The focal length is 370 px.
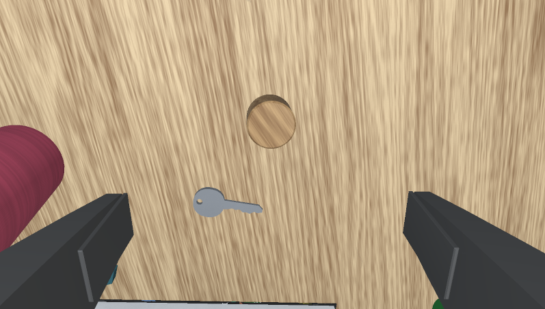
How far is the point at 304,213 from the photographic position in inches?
10.01

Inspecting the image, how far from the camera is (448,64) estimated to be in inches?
8.90

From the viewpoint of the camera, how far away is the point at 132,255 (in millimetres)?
257

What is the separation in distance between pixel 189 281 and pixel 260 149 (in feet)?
0.367

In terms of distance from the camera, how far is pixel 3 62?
8.22 inches

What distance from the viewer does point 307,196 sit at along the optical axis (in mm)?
250

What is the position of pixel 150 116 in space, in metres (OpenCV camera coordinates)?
(-0.074, -0.023, 0.225)

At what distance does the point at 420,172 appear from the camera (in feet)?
0.819

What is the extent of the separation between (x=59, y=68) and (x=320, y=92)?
15.2 centimetres

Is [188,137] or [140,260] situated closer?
[188,137]

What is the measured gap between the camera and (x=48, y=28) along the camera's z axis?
8.05 inches

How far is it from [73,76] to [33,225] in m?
0.106

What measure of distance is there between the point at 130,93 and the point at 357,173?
0.151 m

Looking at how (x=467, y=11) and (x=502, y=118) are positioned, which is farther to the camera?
(x=502, y=118)

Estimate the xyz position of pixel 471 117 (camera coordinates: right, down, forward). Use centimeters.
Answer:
(12.7, -2.4, 23.9)

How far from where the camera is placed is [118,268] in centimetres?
25.9

